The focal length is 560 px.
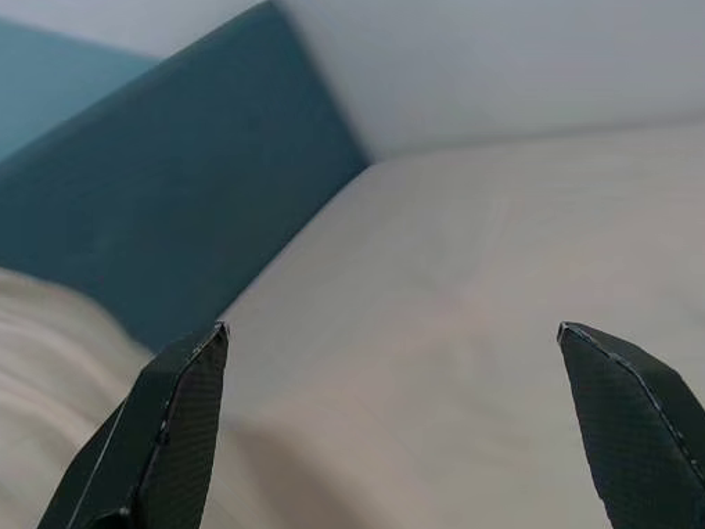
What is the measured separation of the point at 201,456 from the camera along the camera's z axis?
90 mm

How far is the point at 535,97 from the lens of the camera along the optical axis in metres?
0.865

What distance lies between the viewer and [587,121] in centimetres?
84.6

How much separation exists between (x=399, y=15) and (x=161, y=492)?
3.163 ft

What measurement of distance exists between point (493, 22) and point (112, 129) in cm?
64.5

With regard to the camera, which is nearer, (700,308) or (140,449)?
(140,449)

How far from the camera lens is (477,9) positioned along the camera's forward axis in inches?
32.75

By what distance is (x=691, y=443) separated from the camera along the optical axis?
0.074 metres

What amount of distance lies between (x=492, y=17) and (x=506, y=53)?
5.6 centimetres

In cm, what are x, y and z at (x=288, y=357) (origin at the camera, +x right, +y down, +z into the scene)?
(-9.2, 13.5, 81.0)

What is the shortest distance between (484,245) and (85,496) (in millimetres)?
761

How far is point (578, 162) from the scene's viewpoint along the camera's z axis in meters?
0.828

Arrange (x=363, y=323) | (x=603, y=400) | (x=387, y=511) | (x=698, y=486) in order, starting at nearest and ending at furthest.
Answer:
(x=698, y=486), (x=603, y=400), (x=387, y=511), (x=363, y=323)

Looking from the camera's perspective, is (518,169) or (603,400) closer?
(603,400)

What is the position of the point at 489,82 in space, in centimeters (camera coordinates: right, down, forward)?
(21.7, -28.9, 89.4)

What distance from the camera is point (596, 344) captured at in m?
0.099

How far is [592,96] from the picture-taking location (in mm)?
824

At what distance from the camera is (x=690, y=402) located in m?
0.081

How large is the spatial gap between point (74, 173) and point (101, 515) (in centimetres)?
99.0

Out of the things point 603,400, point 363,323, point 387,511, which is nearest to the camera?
point 603,400

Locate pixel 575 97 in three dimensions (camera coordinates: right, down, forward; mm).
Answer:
(330, -247, 834)

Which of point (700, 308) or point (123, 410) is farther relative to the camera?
point (700, 308)
